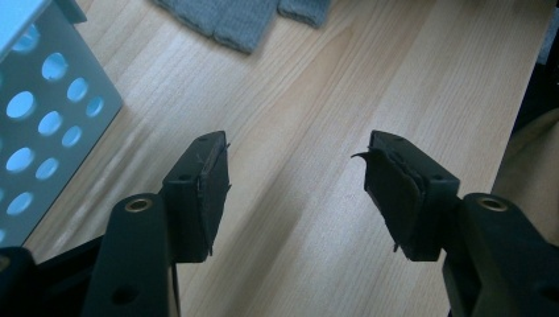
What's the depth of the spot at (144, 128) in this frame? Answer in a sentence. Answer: Seen from the camera, the spot at (144, 128) lies at a depth of 5.6 inches.
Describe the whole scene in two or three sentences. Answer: A pale wood-grain tabletop fills most of the view, and two black jaws reach in from the bottom with nothing between them. A light-blue plastic basket with round holes is partly visible on the left, and a grey knitted item, possibly a glove, lies at the top edge. Beyond the table's edge on the right is a darker area.
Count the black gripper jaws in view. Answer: Two jaws
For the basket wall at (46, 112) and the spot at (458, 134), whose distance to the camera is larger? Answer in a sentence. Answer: In terms of distance to the camera, between the basket wall at (46, 112) and the spot at (458, 134) the larger belongs to the spot at (458, 134).
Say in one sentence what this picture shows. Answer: An open black gripper is held over a light wood-grain surface, with part of a light-blue perforated basket at the left and a grey knitted item at the top.
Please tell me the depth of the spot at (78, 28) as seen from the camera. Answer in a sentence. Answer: In camera coordinates, the spot at (78, 28) has a depth of 5.9 inches.
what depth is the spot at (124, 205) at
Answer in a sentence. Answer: Along the camera's viewing axis, the spot at (124, 205) is 2.8 inches out.
